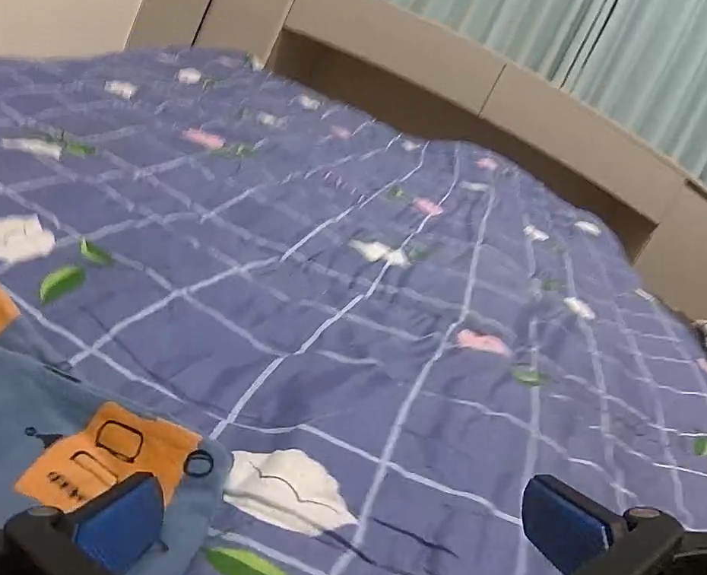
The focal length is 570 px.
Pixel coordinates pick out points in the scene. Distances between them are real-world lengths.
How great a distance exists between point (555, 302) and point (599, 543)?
47.5cm

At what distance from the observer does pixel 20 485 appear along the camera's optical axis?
0.468 feet

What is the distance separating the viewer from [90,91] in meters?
0.55

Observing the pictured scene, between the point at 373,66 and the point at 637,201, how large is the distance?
102.1cm

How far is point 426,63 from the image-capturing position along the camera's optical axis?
1.73m

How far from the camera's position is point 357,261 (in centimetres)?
43.5

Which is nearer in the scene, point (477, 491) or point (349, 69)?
point (477, 491)

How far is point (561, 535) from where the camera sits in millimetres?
106

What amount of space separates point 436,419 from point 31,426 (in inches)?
6.96

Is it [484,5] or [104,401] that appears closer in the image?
[104,401]

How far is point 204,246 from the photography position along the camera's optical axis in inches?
13.67

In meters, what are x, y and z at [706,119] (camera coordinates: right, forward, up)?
(1.466, 1.951, 0.736)

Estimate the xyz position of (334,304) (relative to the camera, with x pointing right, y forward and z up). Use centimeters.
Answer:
(-1.2, 35.3, -1.1)

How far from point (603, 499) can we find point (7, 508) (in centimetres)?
26.6

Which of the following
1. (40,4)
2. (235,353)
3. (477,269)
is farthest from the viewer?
(40,4)

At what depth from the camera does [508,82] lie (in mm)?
1685

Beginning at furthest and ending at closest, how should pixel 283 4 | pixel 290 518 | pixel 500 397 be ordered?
1. pixel 283 4
2. pixel 500 397
3. pixel 290 518

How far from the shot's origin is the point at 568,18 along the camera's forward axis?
198.2cm

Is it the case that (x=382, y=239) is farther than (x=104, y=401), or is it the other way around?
(x=382, y=239)

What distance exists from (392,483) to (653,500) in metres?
0.20

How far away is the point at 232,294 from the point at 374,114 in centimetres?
179.2

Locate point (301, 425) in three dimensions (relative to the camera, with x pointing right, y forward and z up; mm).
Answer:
(-21, 224, -56)

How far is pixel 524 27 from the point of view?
2037mm
